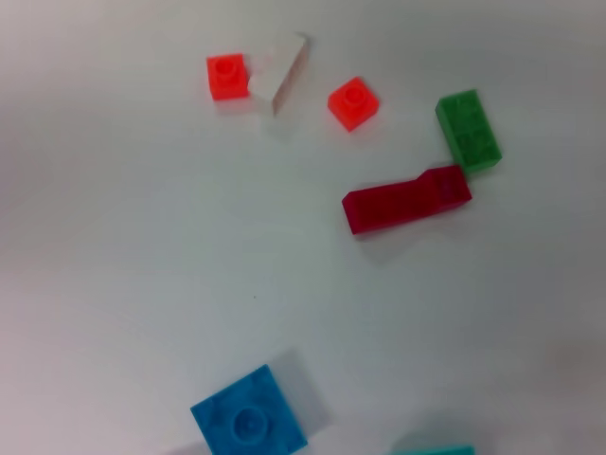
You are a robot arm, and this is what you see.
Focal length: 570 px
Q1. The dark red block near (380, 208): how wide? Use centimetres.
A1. 1.6

